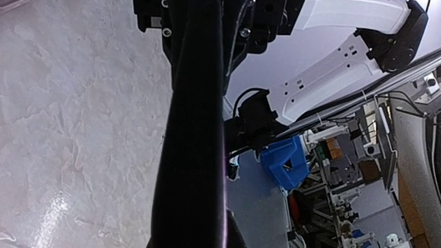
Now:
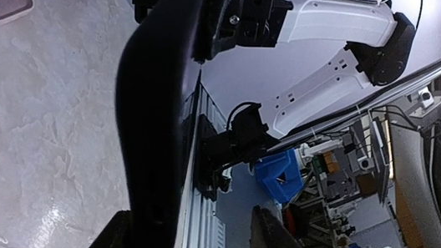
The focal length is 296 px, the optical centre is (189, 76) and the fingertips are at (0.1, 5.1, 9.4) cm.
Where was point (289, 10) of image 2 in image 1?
out of view
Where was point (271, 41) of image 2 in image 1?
[287, 29]
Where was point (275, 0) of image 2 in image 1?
out of view
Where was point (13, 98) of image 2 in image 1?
[17, 88]
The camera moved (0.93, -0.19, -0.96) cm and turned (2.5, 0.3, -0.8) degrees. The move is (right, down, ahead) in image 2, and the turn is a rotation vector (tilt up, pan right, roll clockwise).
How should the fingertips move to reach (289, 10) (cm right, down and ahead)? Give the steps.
Same point in image 1: out of view, so can't triangulate
Estimated depth ≈ 29.9 cm
Right of the camera ≈ 10.7 cm
Down from the camera ≈ -7.1 cm
Offset = (right, down, depth) - fingertips = (10.7, -7.1, 29.9) - (0.1, 5.1, 9.4) = (10.6, -12.2, 20.5) cm
Is that point where the fingertips would close? no
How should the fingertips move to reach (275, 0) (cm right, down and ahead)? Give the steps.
Same point in image 1: out of view, so can't triangulate
Estimated depth ≈ 29.6 cm
Right of the camera ≈ 9.0 cm
Down from the camera ≈ -8.0 cm
Offset = (right, down, depth) - fingertips = (9.0, -8.0, 29.6) - (0.1, 5.1, 9.4) = (8.9, -13.1, 20.2) cm
Is that point where the fingertips would close? no
